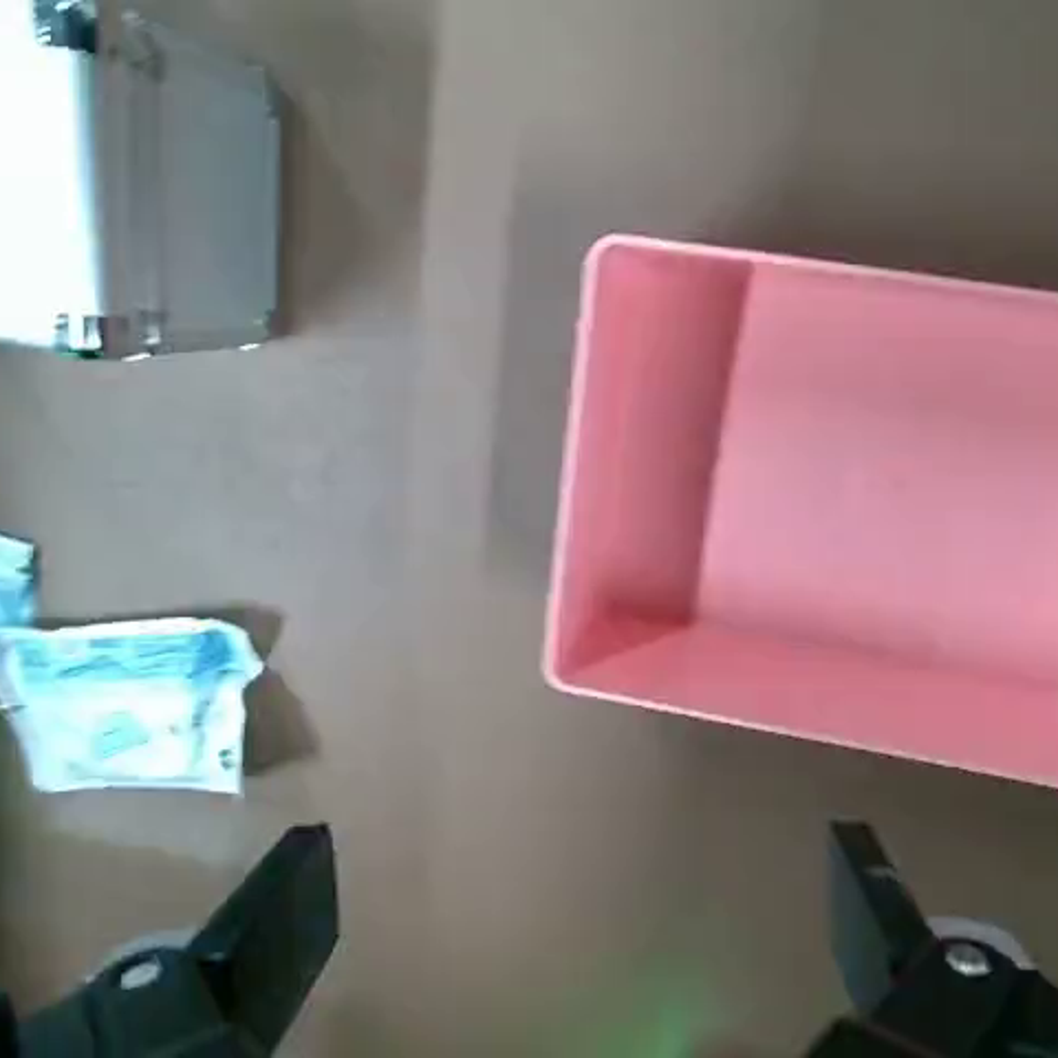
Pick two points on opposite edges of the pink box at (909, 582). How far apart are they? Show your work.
True size: about 26.1 cm
Edges: (886, 753), (950, 281)
Apparent size = sqrt((950 - 886)^2 + (753 - 281)^2) = 476 px
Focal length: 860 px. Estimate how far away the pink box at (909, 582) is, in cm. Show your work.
Distance from the camera = focal length * true size / apparent size = 860 * 26.1 / 476 = 47.2 cm
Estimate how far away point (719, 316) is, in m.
0.498
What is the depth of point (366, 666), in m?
0.610
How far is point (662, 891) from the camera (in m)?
0.619
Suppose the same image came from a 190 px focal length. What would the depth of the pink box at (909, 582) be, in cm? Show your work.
Distance from the camera = focal length * true size / apparent size = 190 * 26.1 / 476 = 10.4 cm
